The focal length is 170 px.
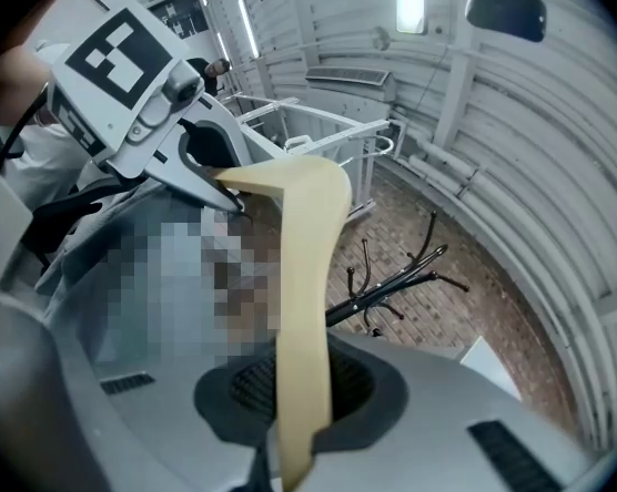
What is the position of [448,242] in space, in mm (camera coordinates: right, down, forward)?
(1011, -24, 1006)

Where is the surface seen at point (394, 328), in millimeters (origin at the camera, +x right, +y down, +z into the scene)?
(475, 459, 820)

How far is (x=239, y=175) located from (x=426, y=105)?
1781mm

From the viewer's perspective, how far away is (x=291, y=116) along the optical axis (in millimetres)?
1091

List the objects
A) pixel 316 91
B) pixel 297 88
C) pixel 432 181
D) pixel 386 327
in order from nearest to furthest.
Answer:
pixel 386 327 → pixel 432 181 → pixel 316 91 → pixel 297 88

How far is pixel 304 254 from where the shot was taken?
9.6 centimetres

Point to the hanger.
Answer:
(307,289)

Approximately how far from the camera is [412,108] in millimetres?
1116

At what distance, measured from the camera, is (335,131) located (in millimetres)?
802

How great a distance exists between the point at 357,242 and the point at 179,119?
3.680ft

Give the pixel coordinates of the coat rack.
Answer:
(395, 285)

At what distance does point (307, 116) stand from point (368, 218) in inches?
32.69

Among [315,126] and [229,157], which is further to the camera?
[315,126]

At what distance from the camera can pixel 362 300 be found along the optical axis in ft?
1.518

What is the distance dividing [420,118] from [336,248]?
1437 mm

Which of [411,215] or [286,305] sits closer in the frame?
[286,305]

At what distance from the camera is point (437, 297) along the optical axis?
2.792 ft

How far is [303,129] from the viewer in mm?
1059

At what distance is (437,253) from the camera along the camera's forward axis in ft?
1.640
